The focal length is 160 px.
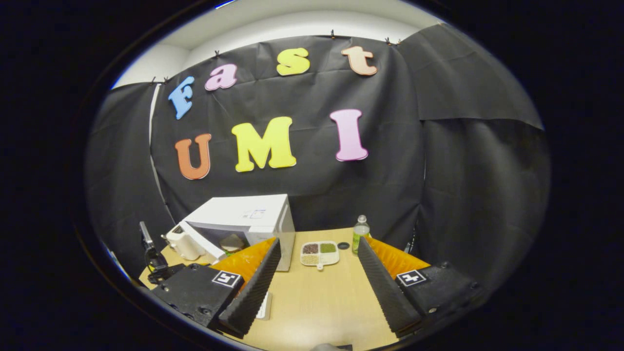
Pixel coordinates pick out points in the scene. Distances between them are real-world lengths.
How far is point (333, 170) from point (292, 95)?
536 mm

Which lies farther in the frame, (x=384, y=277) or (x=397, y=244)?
(x=397, y=244)

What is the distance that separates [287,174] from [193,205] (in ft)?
2.512

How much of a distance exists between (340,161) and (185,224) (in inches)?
31.37

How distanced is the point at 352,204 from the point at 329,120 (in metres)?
0.542

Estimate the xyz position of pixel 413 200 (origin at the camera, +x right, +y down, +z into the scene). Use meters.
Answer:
(0.612, 0.146, 0.811)

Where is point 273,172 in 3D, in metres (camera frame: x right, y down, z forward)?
(-0.222, -0.039, 0.847)

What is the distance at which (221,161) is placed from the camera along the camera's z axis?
81.1 centimetres

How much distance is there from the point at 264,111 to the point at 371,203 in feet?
2.781

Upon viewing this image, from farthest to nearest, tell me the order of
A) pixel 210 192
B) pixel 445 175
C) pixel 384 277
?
pixel 210 192 > pixel 445 175 > pixel 384 277

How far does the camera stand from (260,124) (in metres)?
0.797

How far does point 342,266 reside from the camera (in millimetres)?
495

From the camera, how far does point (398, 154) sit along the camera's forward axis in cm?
76.5

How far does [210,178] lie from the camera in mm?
830

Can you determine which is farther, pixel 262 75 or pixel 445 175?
pixel 262 75

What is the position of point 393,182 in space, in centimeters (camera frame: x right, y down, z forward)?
(44.7, 2.3, 80.1)

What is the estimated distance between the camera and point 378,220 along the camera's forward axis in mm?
868

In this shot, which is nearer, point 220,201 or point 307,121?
point 220,201

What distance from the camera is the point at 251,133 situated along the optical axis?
0.799 meters

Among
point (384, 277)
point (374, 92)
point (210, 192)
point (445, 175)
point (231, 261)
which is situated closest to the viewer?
point (384, 277)

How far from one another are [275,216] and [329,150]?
48.3 cm

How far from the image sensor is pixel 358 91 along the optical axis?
71.3 cm

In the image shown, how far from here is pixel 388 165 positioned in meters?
0.789
